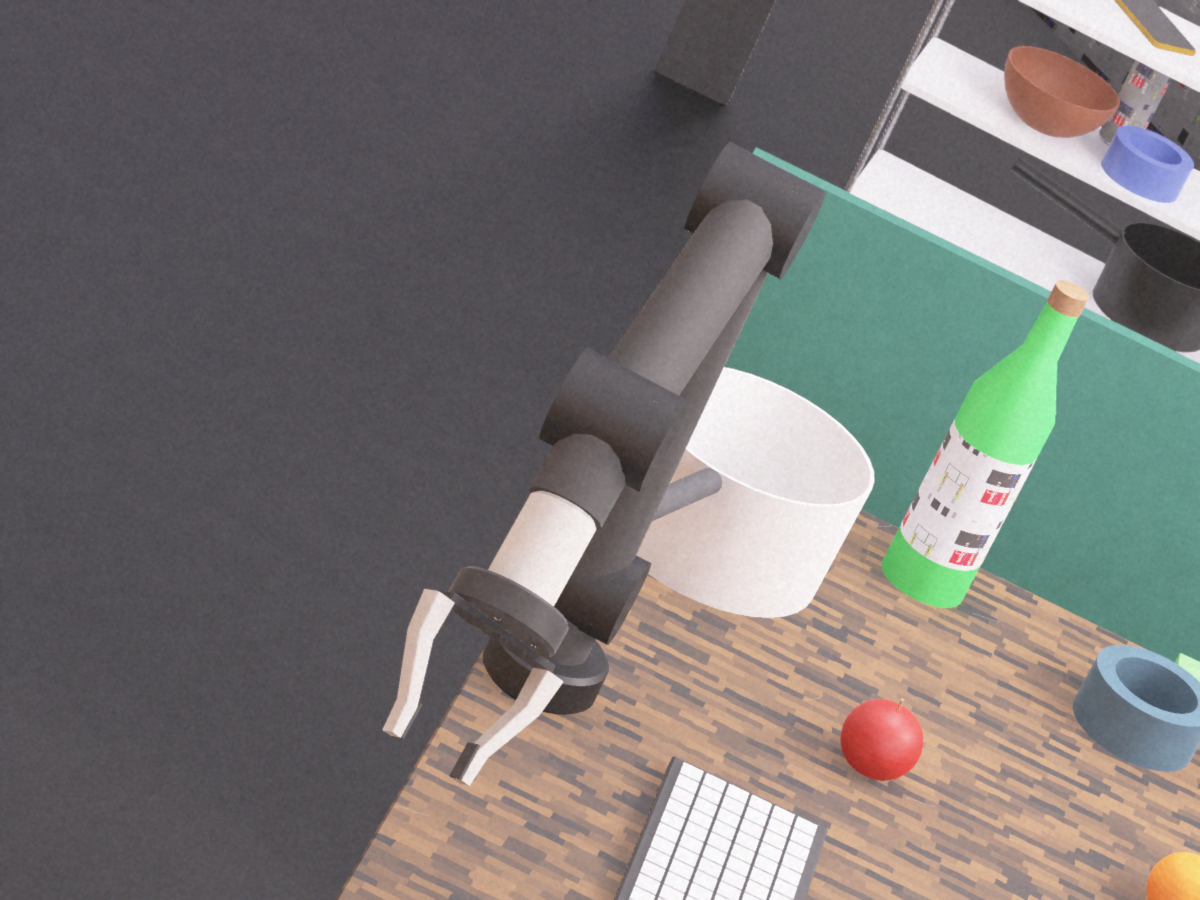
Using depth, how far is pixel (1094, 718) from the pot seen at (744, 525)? 35 centimeters
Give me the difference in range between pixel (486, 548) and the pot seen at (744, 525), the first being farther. 179 centimeters
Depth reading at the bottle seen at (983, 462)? 356 centimeters
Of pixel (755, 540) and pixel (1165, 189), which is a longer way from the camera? pixel (1165, 189)
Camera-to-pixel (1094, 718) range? 354 centimeters
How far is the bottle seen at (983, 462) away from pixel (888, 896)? 49 centimeters
